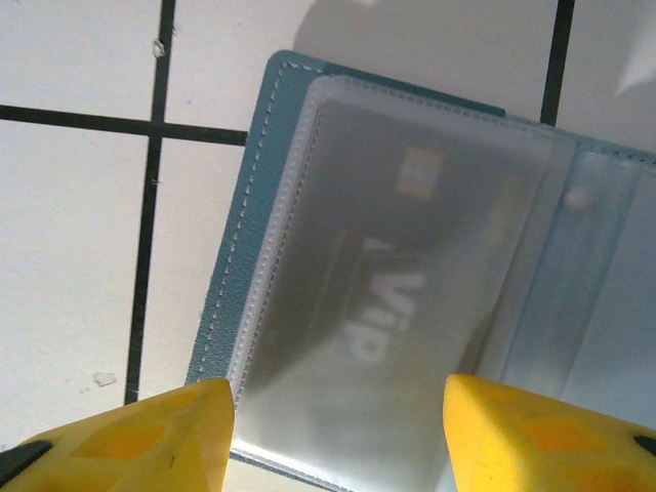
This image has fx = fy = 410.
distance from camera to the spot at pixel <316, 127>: 10.2 centimeters
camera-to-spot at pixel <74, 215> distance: 11.1 centimeters
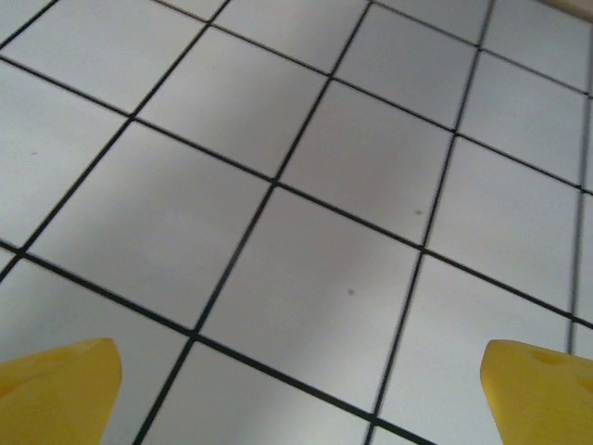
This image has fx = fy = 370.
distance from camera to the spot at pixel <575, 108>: 29.6 centimeters
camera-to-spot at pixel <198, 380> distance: 17.8 centimeters
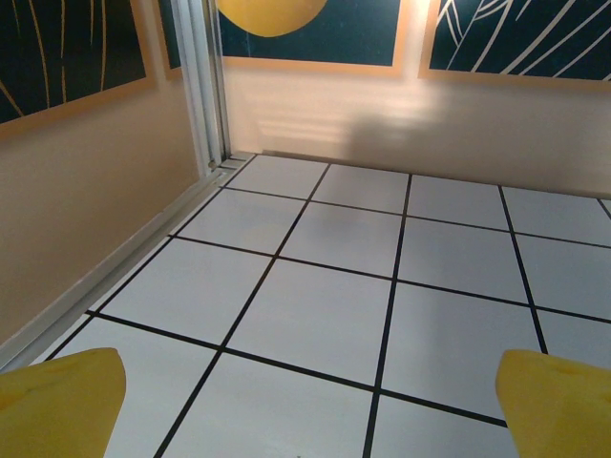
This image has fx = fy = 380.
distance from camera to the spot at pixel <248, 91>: 50.0 centimeters
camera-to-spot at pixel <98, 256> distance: 37.2 centimeters
